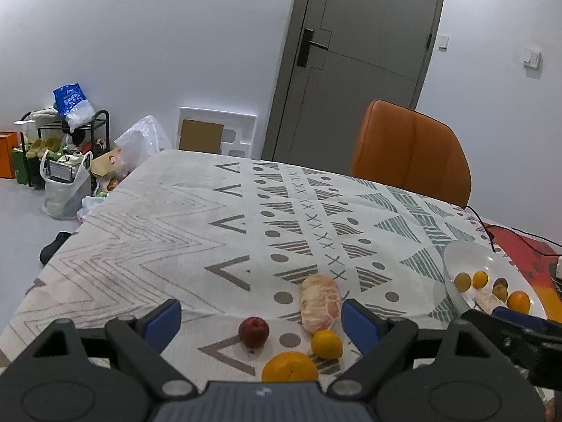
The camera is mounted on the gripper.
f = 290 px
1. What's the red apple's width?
2.5 cm.
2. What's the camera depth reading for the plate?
34.5 cm.
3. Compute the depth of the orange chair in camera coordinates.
78.9 cm.
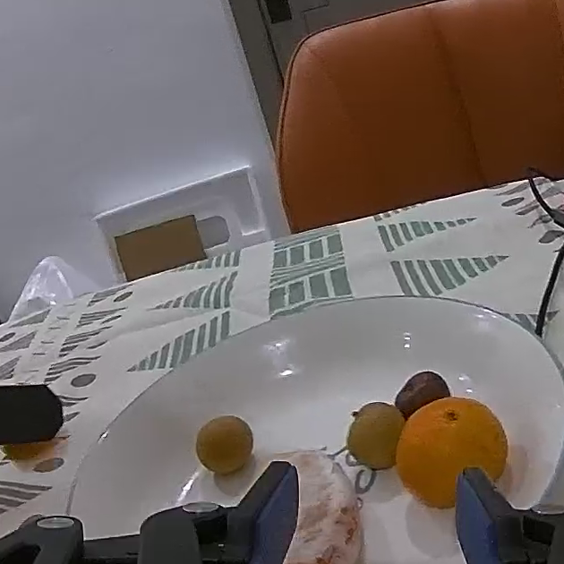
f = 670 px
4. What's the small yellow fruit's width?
2.7 cm.
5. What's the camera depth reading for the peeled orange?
22.2 cm.
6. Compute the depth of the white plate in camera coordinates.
29.8 cm.
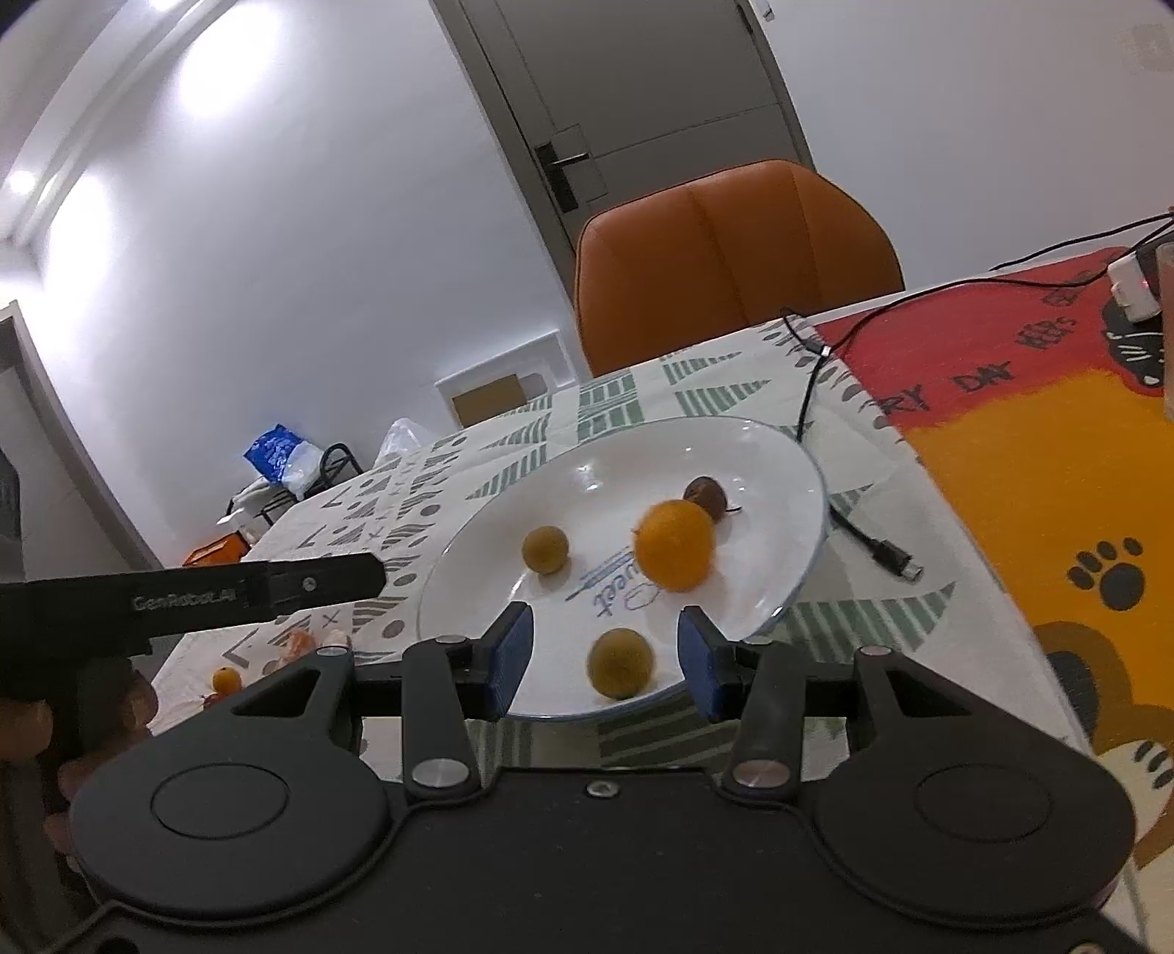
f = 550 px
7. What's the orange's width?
3.6 cm.
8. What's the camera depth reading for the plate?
22.6 cm.
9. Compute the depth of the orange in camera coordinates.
22.8 cm.
